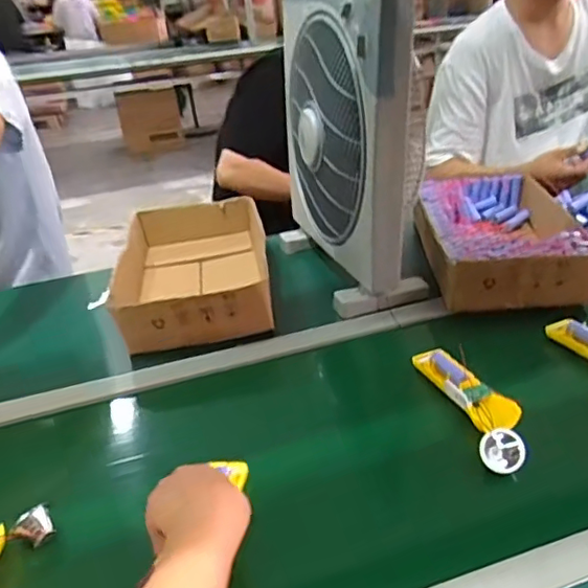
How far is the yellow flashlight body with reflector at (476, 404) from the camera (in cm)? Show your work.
Opposite edges: (435, 348), (520, 468)
Physical size ≈ 17.3 cm
Apparent size = √((520 - 435)² + (468 - 348)²) = 147 px
Focal length ≈ 600 px
Distance from the camera = focal length × physical size / apparent size = 600 × 17.3 / 147 = 70.6 cm
